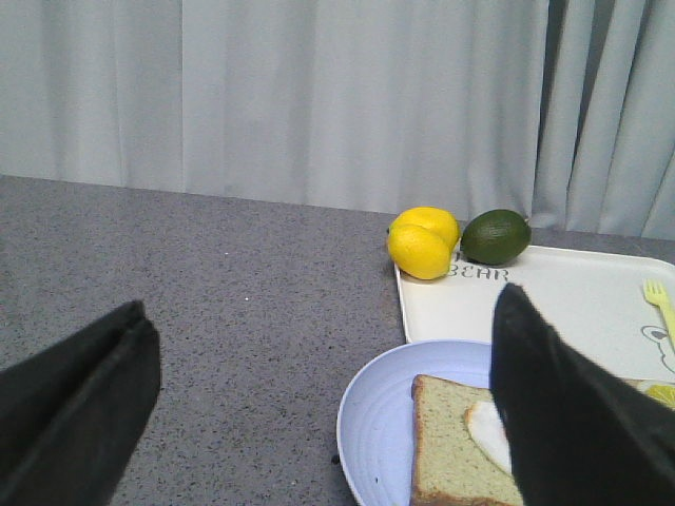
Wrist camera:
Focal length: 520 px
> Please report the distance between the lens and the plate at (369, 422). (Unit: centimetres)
The plate at (369, 422) sits about 38.1 cm away.
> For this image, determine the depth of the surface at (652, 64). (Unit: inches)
About 26.9 in.
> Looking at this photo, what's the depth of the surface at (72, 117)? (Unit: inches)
It's about 29.0 in away.
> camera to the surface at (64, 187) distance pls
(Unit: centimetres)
Estimated at 75.9 cm.
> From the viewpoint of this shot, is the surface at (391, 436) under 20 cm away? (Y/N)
N.
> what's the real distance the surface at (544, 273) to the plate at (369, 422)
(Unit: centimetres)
Best guess: 37.4 cm.
